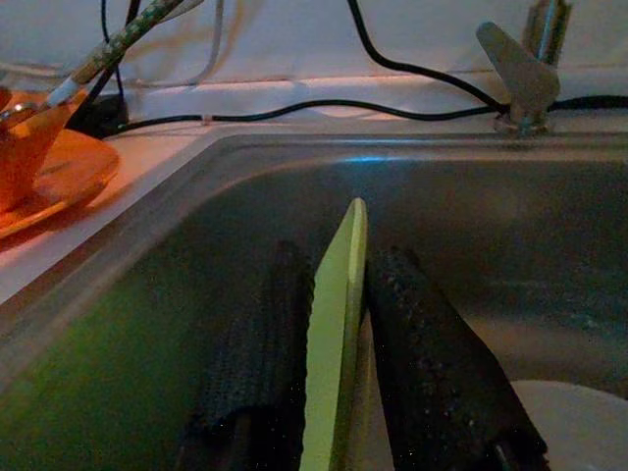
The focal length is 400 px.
The estimated depth of the point at (122, 115) from the camera is 42.9 cm.
A straight line from the point at (26, 322) to the point at (271, 146) would be 22.5 cm long.
From where the picture was taken, the point at (105, 136) is about 41.5 cm away.
In this photo, of the point at (131, 254) and the point at (121, 96), the one closer to the camera is the point at (131, 254).
